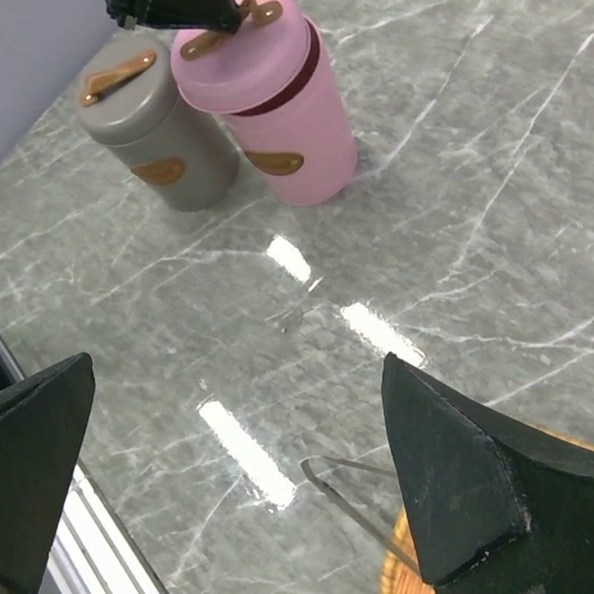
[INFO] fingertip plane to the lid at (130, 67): 36.7 cm
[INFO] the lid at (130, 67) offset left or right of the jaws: 10.6 cm to the left
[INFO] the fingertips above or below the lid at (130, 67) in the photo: below
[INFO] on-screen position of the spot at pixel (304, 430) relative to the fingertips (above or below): below
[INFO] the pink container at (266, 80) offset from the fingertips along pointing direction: 28.1 cm
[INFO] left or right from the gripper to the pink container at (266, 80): right
